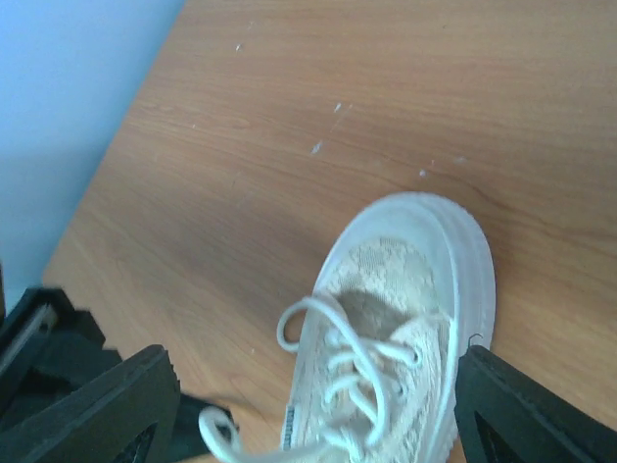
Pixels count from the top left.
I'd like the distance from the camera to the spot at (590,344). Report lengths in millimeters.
About 175 mm.
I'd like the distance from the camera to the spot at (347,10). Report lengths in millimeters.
About 354 mm.
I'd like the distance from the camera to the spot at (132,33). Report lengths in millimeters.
About 618 mm.
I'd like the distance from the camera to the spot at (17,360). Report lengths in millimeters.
About 151 mm.
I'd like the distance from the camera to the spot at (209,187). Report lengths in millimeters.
About 400 mm.
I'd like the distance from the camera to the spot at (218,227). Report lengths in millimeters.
About 370 mm.
